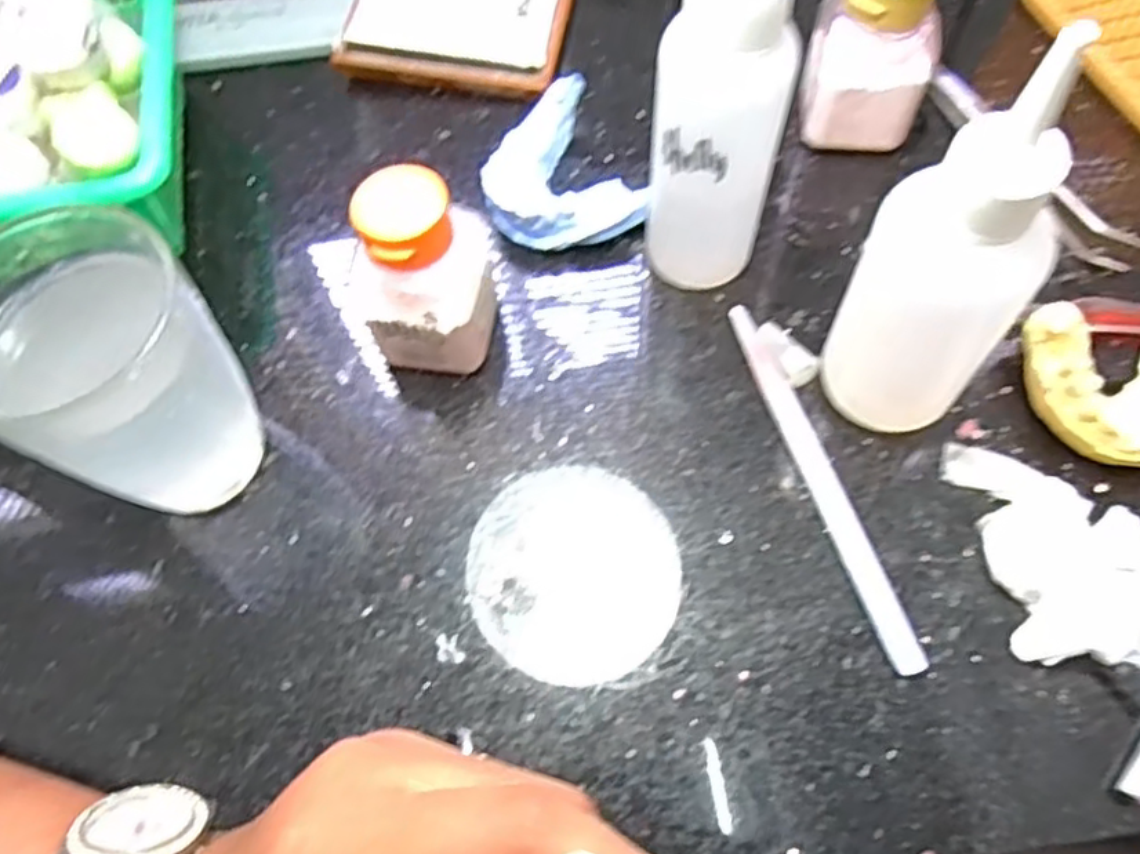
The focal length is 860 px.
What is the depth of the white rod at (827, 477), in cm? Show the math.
Opposite edges: (740, 306), (914, 676)
Real size ≈ 13.9 cm
Size in the image = √((914 − 740)² + (676 − 306)²) = 409 px
Depth = focal length × real size / size in the image = 860 × 13.9 / 409 = 29.2 cm
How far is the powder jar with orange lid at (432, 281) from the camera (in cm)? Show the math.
Opposite edges: (420, 163), (420, 371)
Real size ≈ 7.0 cm
Size in the image = 371 − 163 = 208 px
Depth = focal length × real size / size in the image = 860 × 7.0 / 208 = 28.9 cm
